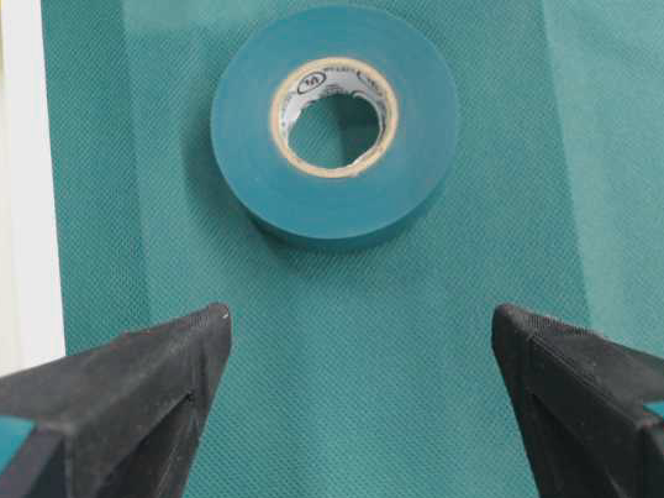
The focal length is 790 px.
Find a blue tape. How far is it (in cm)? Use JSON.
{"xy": [348, 213], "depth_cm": 22.1}
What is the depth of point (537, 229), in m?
0.23
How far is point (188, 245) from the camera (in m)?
0.24
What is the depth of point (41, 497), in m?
0.09
